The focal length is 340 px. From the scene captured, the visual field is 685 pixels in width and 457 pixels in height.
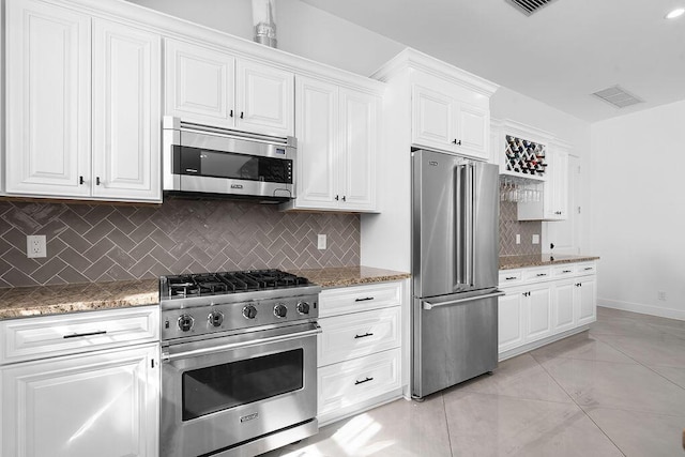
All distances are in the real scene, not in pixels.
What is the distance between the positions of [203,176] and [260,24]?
122cm

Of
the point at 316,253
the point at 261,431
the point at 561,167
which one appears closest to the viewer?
the point at 261,431

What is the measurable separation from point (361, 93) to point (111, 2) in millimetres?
1668

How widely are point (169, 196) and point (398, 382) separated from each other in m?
2.09

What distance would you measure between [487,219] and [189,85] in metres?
2.51

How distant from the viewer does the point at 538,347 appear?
3832 mm

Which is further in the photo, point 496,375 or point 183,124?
point 496,375

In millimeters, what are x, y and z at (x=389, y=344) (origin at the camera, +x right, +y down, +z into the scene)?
(344, 855, 2525)

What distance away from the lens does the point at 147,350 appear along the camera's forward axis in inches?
65.9

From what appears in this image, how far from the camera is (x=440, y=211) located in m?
2.68

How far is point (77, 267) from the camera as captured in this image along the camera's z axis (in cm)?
204

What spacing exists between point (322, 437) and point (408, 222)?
1581mm

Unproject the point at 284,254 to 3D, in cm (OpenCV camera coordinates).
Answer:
(-47, 21, 275)

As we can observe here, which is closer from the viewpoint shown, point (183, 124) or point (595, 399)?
point (183, 124)

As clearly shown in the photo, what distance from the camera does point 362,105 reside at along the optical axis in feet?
9.05

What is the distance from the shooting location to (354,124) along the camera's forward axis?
272cm

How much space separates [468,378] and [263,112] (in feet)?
8.68

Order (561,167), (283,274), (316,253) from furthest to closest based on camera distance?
(561,167) → (316,253) → (283,274)

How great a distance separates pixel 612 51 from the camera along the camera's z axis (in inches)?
142

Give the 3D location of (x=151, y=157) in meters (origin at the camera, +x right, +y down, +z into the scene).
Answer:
(-1.10, -0.41, 1.96)

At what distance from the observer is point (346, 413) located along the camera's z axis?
2355mm

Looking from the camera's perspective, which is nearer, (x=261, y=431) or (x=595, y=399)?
(x=261, y=431)

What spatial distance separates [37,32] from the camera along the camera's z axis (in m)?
1.67
